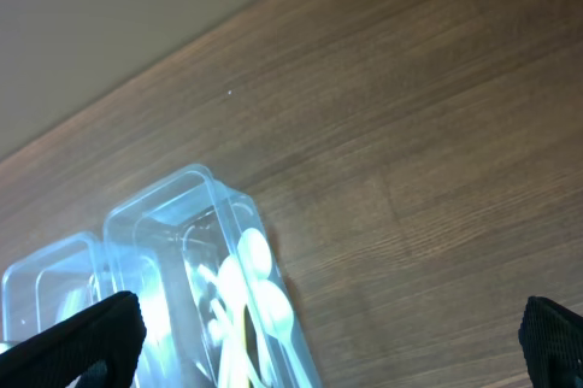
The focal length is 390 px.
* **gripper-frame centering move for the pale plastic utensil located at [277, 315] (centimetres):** 6 to the left; 24 down
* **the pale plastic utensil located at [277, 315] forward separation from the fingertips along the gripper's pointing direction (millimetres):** 236
